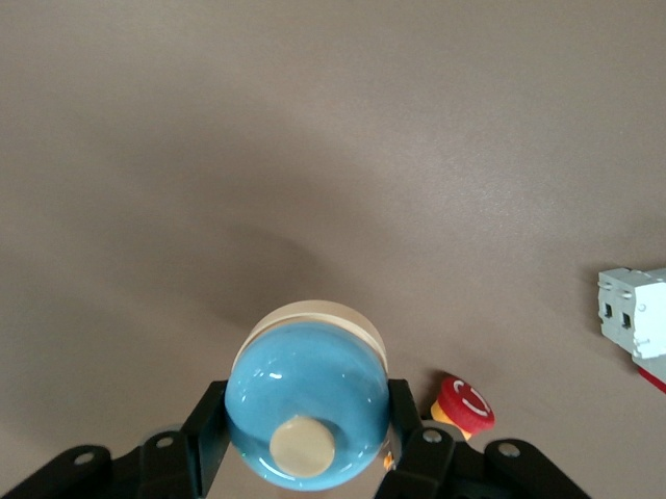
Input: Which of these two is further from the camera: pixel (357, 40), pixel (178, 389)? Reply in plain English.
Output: Between pixel (357, 40) and pixel (178, 389), the more distant from the lens is pixel (178, 389).
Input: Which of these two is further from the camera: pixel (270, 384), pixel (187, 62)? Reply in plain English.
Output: Between pixel (270, 384) and pixel (187, 62), the more distant from the lens is pixel (187, 62).
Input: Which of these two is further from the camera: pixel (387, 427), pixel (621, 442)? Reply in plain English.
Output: Between pixel (387, 427) and pixel (621, 442), the more distant from the lens is pixel (621, 442).
